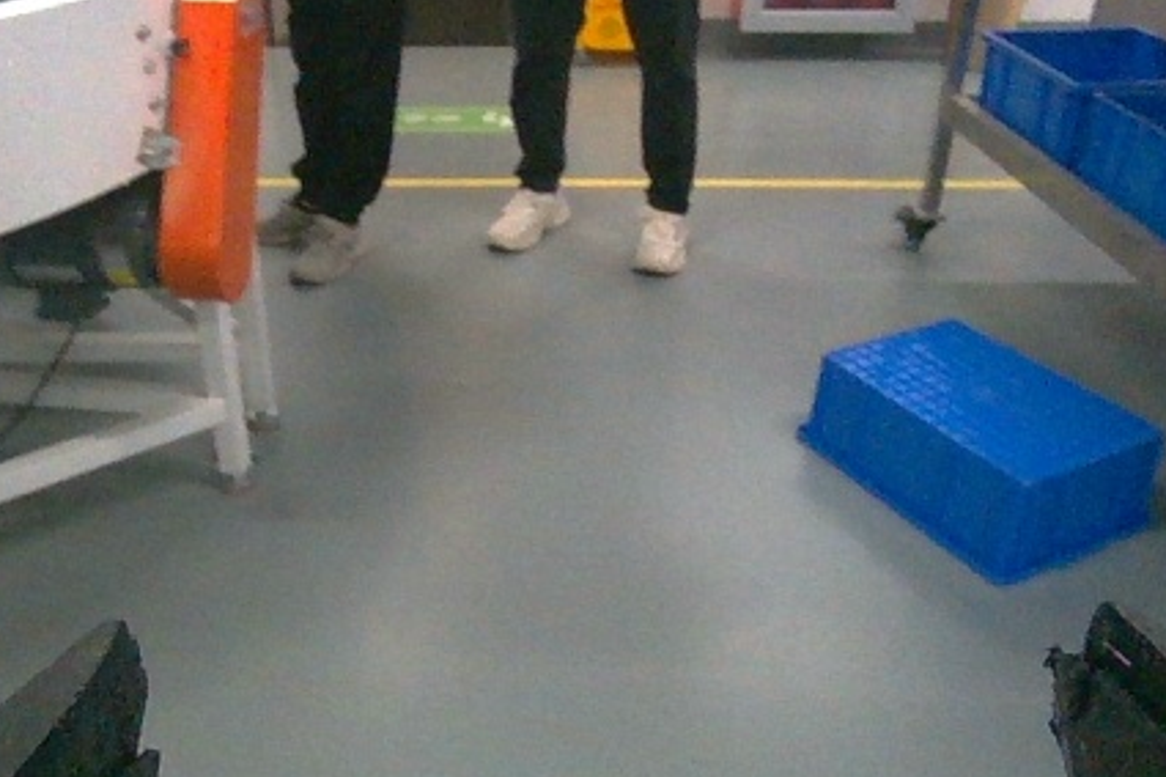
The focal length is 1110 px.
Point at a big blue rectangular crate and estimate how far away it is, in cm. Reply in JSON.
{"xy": [1016, 468], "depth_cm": 162.5}
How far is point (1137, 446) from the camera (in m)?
1.68
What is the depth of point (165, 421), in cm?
171.5
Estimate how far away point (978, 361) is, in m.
1.91
